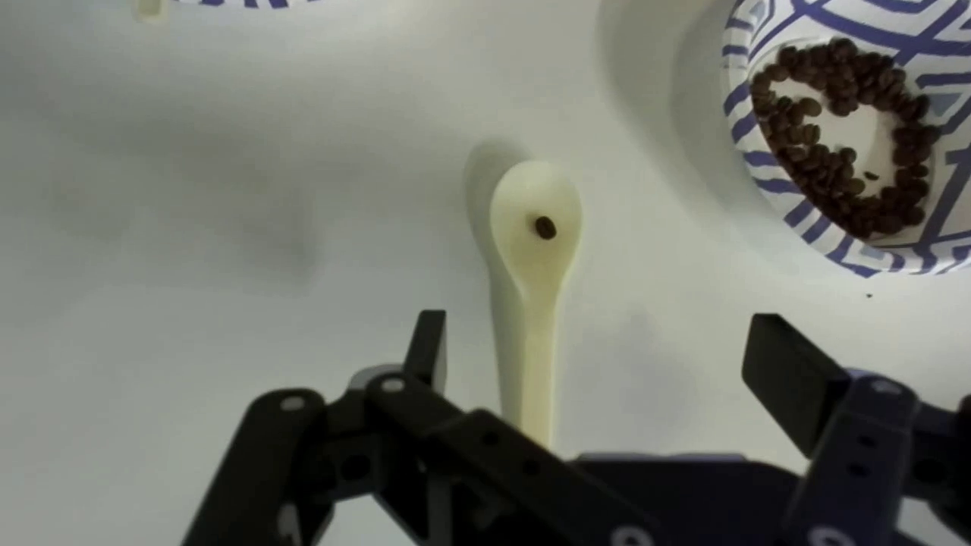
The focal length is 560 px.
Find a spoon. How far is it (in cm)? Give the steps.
Location: (540, 285)
Endpoints: (514, 144), (555, 401)
Size in pixels = sqrt((555 - 514)^2 + (401 - 144)^2) = 260 px
True size ≈ 10.2 cm
Distance = focal length * true size / size in pixels = 560 * 10.2 / 260 = 22.0 cm
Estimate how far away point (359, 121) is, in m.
0.213
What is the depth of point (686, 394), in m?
0.219
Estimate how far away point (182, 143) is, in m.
0.196
